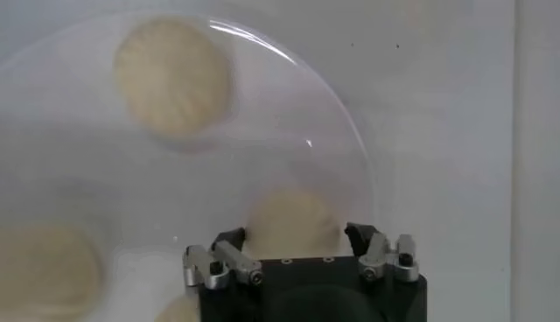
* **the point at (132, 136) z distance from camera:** 8.8 inches
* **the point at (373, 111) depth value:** 11.3 inches
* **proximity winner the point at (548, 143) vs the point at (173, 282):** the point at (173, 282)
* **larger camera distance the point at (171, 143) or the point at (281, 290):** the point at (171, 143)
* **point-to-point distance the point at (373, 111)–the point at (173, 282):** 9.3 inches
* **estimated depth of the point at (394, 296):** 5.4 inches
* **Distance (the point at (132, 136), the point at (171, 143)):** 1.2 inches
